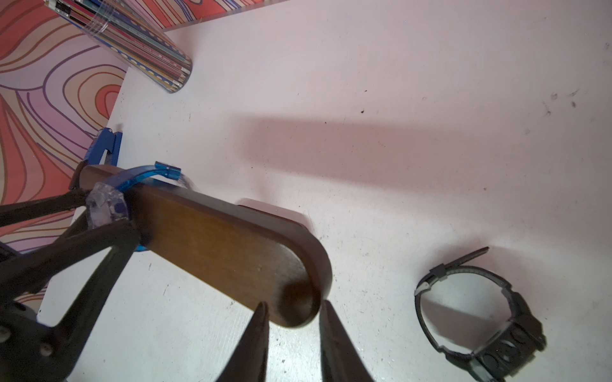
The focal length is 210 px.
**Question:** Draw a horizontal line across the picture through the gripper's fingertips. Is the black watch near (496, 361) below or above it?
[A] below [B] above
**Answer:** A

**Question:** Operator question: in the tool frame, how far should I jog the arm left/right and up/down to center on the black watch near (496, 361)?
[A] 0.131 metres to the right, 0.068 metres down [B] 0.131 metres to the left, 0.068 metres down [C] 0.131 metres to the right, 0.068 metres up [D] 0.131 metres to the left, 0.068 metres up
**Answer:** A

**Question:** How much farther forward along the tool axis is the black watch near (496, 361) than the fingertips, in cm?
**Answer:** 1.7 centimetres

